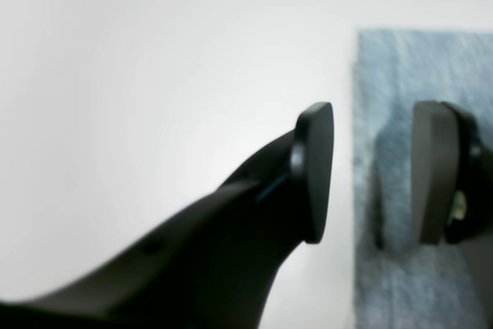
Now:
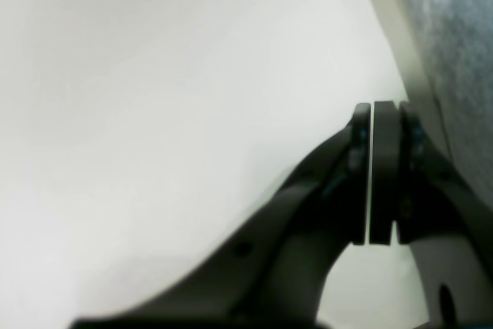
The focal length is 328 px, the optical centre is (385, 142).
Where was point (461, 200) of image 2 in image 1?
on the gripper
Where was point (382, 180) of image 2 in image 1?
moved
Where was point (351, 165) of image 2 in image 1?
on the gripper
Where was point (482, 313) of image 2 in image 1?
on the gripper
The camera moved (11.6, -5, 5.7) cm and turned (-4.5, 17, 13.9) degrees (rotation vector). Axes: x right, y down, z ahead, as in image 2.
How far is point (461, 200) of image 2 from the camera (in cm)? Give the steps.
Match in image 1: it moves with the camera, so can't triangulate
Depth ≈ 7.8 cm
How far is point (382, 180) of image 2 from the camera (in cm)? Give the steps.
Match in image 1: it moved, so can't triangulate
Depth ≈ 9.5 cm
